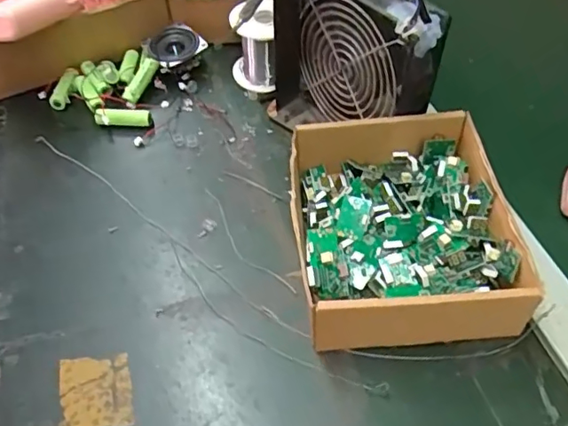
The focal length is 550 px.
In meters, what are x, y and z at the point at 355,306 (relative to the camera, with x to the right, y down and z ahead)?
(0.042, 0.054, 0.322)

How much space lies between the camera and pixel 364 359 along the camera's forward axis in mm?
354

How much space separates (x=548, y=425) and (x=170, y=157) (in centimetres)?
34.4

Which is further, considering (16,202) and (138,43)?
(138,43)

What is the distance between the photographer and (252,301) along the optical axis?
1.262 ft

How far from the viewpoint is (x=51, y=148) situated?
48.5 cm

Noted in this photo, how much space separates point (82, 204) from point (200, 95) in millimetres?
162

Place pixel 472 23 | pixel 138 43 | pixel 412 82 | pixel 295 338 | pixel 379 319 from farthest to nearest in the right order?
1. pixel 472 23
2. pixel 138 43
3. pixel 412 82
4. pixel 295 338
5. pixel 379 319

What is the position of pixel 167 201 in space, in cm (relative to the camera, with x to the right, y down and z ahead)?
(-9.4, -1.0, 44.4)

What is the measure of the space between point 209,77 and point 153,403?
328mm

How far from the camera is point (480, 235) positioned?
0.383 metres

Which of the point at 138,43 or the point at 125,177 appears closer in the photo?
the point at 125,177

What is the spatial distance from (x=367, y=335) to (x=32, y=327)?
0.226 meters

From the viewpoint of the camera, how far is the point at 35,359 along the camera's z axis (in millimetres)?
361

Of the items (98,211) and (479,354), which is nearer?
(479,354)

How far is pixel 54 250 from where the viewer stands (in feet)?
1.371

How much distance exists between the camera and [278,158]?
46.9cm

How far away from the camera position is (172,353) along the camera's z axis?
0.362m

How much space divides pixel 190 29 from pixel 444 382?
407 millimetres

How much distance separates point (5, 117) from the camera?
514mm

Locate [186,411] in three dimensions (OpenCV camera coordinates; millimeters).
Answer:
(-60, 122, 338)

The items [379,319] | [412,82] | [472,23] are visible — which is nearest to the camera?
[379,319]

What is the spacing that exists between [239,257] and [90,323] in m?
0.113
